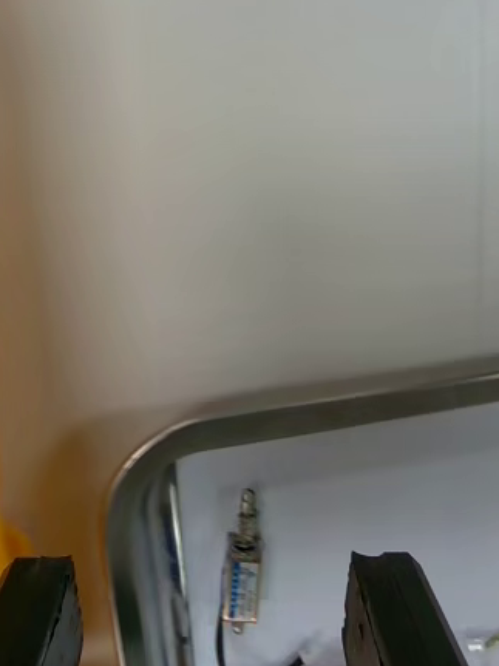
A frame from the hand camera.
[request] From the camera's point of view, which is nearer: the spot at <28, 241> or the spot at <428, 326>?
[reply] The spot at <28, 241> is in front.
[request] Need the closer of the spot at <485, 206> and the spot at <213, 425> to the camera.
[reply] Looks like the spot at <213, 425>.
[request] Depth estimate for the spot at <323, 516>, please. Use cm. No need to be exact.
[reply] The depth is 26 centimeters.
